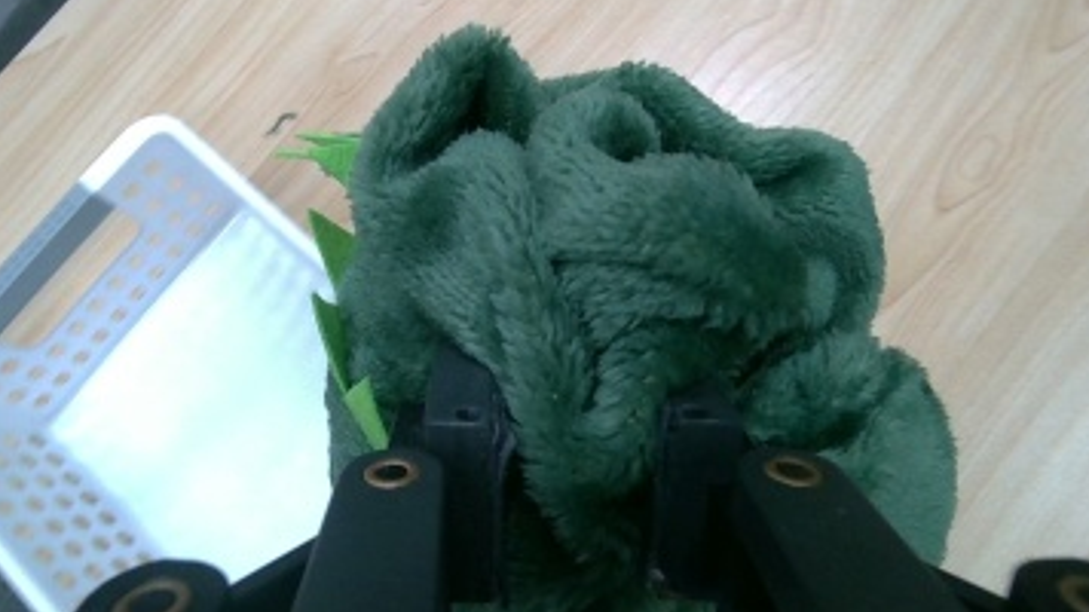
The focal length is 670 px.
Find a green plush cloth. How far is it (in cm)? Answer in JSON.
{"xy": [619, 240], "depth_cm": 7.7}
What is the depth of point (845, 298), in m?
0.099
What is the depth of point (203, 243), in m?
0.346
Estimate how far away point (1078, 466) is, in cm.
27.3
